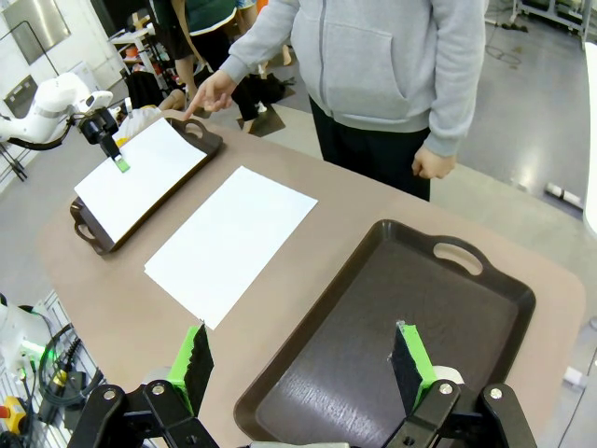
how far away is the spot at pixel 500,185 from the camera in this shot I'd estimate 162.3 centimeters.
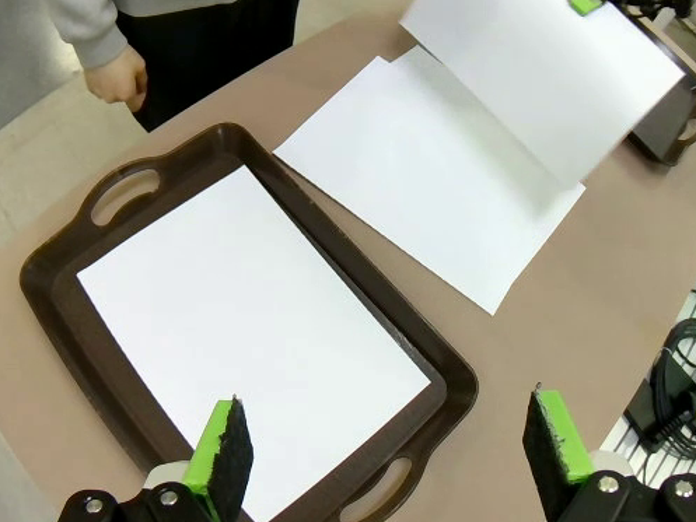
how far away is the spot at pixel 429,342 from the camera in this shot I'd estimate 47.6 centimeters.
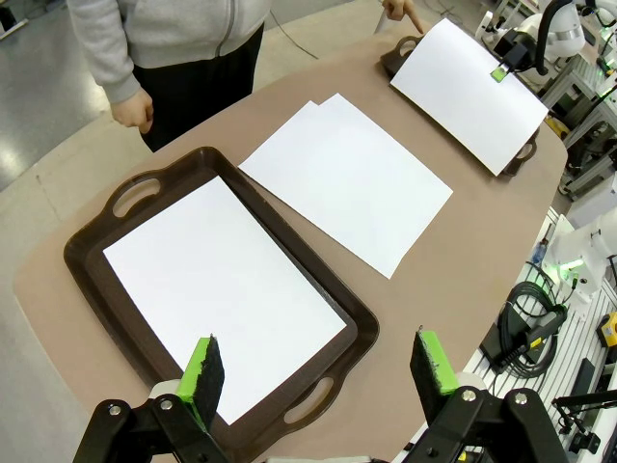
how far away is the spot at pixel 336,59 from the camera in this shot I'd estimate 69.7 centimeters.
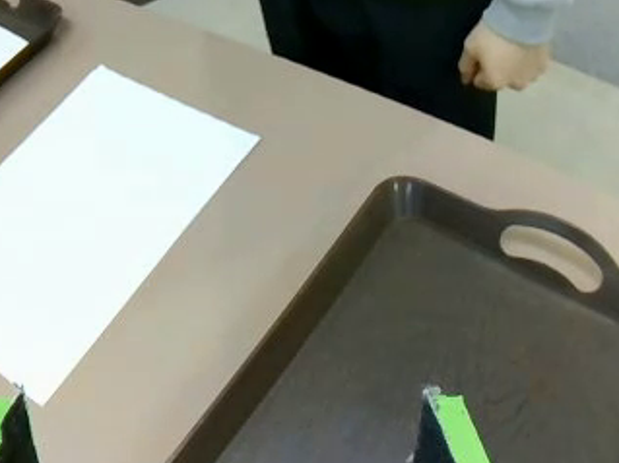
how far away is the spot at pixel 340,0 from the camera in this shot I'd estimate 78.0 centimeters.
